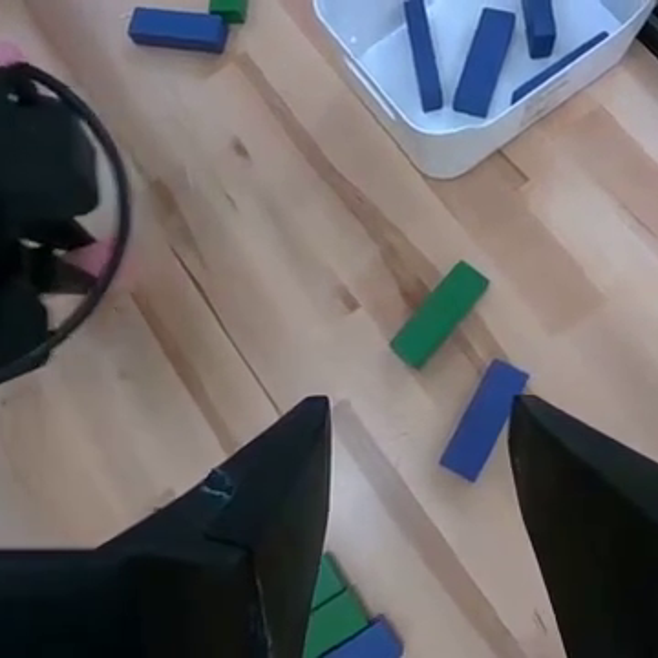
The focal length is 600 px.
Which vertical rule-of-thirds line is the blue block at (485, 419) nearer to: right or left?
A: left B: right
B
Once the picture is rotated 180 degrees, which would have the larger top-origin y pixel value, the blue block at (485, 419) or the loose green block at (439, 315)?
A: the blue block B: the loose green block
B
